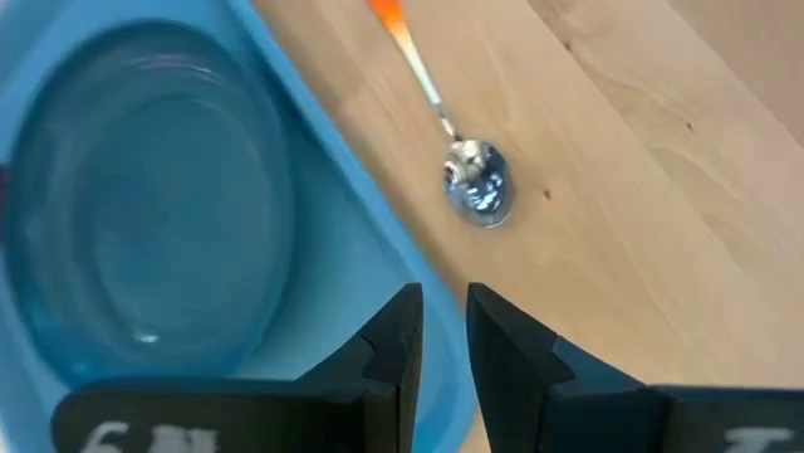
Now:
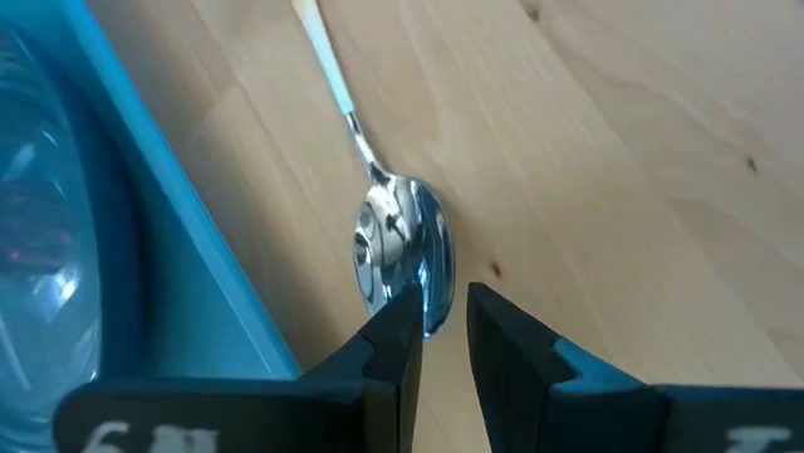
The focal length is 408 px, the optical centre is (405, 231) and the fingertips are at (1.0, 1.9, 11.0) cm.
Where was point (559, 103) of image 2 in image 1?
[586, 98]
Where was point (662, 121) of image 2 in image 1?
[646, 108]
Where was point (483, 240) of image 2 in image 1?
[539, 178]
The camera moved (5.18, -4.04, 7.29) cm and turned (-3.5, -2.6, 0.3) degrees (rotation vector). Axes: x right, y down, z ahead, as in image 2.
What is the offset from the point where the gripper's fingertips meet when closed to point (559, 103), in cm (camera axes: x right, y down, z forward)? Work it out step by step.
In image 1: (586, 98)
Lens distortion: small
With the camera's turn undone = (586, 98) rotated by (3.5, 2.6, -0.3) degrees = (612, 66)
Parallax in x = 612 − 559 = 53 px
Pixels from centre = 612 − 405 = 207 px
Depth = (focal length × move right − pixels from centre × move ahead) / parallax = (408 × 5.18 − 207 × 7.29) / 53 = (2113.44 − 1509.03) / 53 = 604.41 / 53 = 11.4 cm
Right of the camera = (x − centre x) × depth / focal length = (559 − 405) × 11.4 / 408 = 4.3 cm
Down from the camera = (y − centre y) × depth / focal length = (103 − 231) × 11.4 / 408 = -3.6 cm
From the fingertips = (right, down, depth) − fingertips = (4.3, -3.6, 11.4) − (1.0, 1.9, 11.0) = (3.3, -5.5, 0.4) cm
Between the fingers? no
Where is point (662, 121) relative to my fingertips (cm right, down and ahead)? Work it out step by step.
In image 1: (646, 108)
Lens distortion: small
With the camera's turn undone = (646, 108) rotated by (3.5, 2.6, -0.3) degrees = (676, 75)
Parallax in y = 75 − 121 = -46 px
Pixels from centre = 75 − 231 = -156 px
Depth = (focal length × move down − pixels from centre × move ahead) / parallax = (408 × (-4.04) − (-156) × 7.29) / (-46) = (-1648.32 − (-1137.24)) / (-46) = -511.08 / (-46) = 11.1 cm
Right of the camera = (x − centre x) × depth / focal length = (662 − 405) × 11.1 / 408 = 7.0 cm
Down from the camera = (y − centre y) × depth / focal length = (121 − 231) × 11.1 / 408 = -3.0 cm
From the fingertips = (right, down, depth) − fingertips = (7.0, -3.0, 11.1) − (1.0, 1.9, 11.0) = (6.0, -4.9, 0.1) cm
Between the fingers? no
